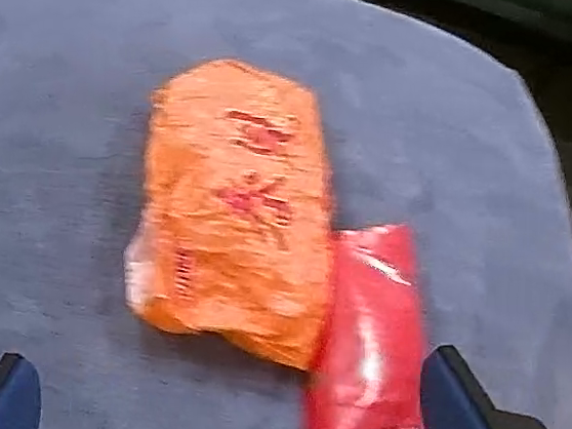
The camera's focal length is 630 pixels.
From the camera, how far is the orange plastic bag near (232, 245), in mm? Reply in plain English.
The distance between the lens and the orange plastic bag near (232, 245) is 246 millimeters.
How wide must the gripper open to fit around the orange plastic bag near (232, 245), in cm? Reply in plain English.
The orange plastic bag near (232, 245) is roughly 7.9 centimeters across.
